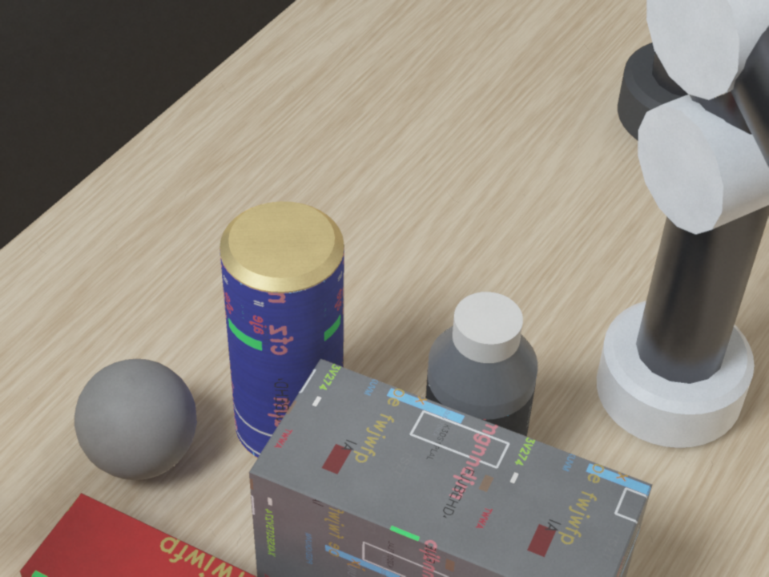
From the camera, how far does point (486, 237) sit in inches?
31.61

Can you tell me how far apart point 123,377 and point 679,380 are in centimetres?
26.2

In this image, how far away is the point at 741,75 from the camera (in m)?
0.541

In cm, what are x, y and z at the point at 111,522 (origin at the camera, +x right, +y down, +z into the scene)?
(-11.9, 10.2, 63.0)

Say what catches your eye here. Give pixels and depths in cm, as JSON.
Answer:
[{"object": "can", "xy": [279, 309], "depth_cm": 60.7}]

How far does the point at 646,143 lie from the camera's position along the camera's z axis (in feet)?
2.006

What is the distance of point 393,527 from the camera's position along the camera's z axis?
0.566 meters

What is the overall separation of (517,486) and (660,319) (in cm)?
13.5

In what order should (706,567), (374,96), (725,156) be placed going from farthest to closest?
(374,96), (706,567), (725,156)

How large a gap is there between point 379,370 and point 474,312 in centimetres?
11.8

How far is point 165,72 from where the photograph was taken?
1034 mm

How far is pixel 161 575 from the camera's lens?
0.614 m

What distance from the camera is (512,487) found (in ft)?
1.901

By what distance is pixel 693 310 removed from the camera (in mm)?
654

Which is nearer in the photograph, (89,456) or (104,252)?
(89,456)

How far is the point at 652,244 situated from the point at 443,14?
0.231m

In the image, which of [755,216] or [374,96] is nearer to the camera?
[755,216]

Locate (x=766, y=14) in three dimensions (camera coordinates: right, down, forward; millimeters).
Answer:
(142, -101, 535)
